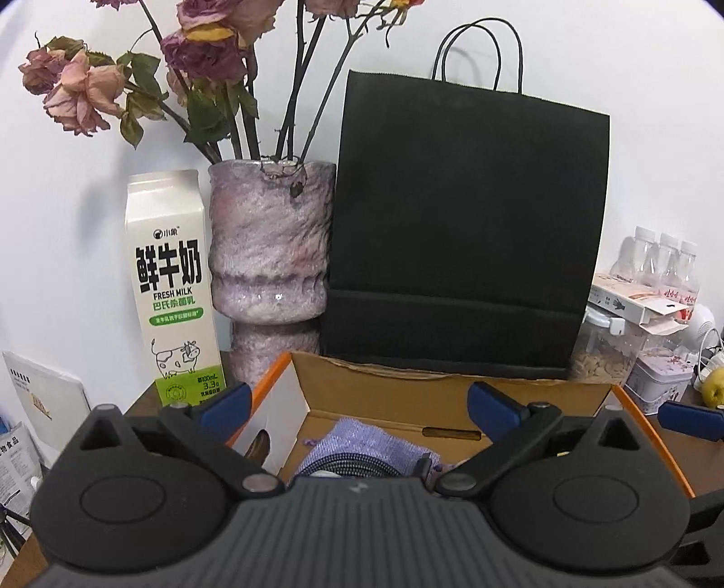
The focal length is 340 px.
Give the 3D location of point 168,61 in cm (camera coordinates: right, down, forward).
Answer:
(-13.1, -16.4, 15.8)

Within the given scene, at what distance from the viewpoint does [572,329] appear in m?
0.28

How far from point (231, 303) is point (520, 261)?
0.26 m

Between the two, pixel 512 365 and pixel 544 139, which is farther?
pixel 512 365

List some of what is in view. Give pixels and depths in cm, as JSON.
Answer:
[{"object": "cardboard box", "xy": [453, 394], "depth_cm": 28.3}, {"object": "purple pouch", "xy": [362, 445], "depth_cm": 23.8}]

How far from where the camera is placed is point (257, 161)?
24.6 centimetres

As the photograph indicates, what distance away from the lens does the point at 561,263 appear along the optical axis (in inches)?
10.53

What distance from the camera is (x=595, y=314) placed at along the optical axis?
0.29m

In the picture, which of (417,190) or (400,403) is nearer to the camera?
(417,190)

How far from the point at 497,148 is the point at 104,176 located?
522 millimetres

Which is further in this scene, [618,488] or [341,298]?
[341,298]

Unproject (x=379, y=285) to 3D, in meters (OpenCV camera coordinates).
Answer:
(0.017, -0.015, 0.296)

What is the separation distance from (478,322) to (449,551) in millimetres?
274

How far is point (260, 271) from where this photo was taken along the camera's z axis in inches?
10.84

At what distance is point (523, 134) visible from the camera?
0.24 metres

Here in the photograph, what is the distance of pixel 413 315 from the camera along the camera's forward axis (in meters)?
0.30

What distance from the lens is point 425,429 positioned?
11.92 inches

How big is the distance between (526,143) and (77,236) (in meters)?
0.64
